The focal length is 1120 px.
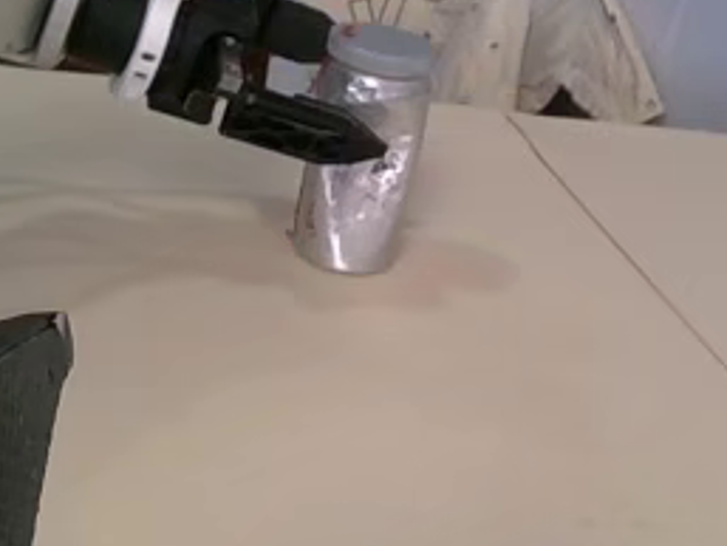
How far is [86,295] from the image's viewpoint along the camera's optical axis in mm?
460

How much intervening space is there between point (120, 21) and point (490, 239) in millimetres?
236

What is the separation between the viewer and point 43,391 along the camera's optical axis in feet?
0.308

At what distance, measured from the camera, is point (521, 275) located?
0.561m

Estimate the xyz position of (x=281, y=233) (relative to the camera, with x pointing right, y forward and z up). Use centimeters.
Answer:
(-4.0, 54.5, 2.0)

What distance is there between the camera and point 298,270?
51.7cm

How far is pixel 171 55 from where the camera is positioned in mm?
450

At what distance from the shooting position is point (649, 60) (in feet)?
4.357

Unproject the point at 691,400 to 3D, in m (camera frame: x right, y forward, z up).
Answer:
(0.143, 0.486, -0.055)

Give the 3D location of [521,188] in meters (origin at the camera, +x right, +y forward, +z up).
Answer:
(0.094, 0.663, 0.051)

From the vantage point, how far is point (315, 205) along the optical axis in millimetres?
514

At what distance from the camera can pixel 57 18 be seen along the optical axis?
17.34 inches

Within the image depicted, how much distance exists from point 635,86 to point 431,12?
0.334 metres

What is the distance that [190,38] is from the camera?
450 mm
